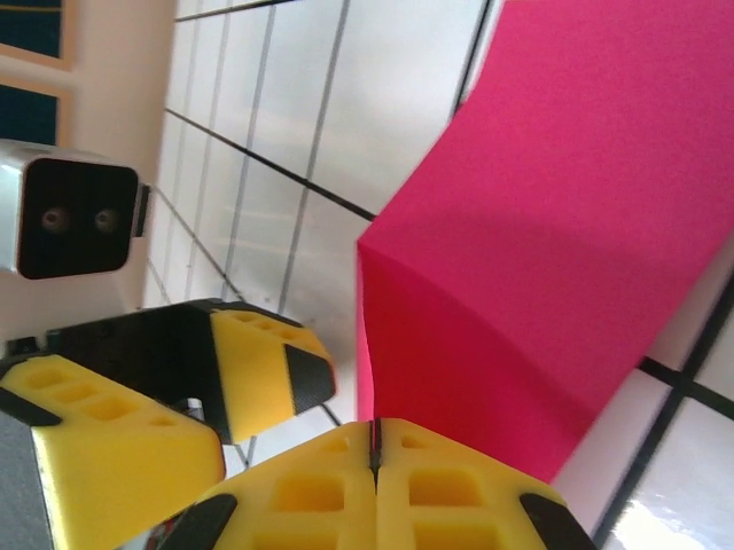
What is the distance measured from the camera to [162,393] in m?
0.192

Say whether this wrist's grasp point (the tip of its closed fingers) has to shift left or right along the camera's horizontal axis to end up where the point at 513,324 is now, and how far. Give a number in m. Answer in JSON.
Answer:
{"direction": "right", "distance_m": 0.040}

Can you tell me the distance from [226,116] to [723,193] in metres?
0.354

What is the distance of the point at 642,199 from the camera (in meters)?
0.107

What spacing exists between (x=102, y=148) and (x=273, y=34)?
0.382 meters

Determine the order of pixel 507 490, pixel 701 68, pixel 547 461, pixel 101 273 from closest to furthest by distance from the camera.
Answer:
pixel 507 490 < pixel 701 68 < pixel 547 461 < pixel 101 273

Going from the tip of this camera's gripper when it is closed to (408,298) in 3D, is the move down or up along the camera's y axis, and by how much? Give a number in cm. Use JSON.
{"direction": "up", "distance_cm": 2.8}

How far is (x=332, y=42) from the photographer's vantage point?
0.772 ft

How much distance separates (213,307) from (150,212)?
1.601 feet

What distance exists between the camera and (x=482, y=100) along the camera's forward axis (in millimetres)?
148

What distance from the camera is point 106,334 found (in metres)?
0.170

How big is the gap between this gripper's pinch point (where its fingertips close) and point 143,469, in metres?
0.057

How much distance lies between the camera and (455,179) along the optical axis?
0.492 feet

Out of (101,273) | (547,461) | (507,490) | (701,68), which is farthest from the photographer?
(101,273)

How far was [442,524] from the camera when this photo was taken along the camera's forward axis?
0.058 meters

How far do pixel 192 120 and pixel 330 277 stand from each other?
32.0 centimetres

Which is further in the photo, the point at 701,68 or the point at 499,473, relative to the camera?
the point at 701,68

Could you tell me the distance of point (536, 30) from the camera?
0.437 feet

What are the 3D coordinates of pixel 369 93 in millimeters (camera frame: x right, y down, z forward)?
(1, -85, 206)

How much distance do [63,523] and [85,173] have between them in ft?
0.356

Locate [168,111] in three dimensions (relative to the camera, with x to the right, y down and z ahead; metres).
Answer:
(-0.244, -0.207, 0.553)

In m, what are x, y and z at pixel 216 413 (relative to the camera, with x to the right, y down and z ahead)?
(-0.065, 0.058, 0.196)

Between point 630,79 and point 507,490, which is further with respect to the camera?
point 630,79

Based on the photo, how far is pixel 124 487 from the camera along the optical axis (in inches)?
4.09

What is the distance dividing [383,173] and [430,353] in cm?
9.1

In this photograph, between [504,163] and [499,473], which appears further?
[504,163]

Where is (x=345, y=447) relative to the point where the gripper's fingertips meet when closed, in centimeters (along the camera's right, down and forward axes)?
(-0.6, -0.5, -1.4)
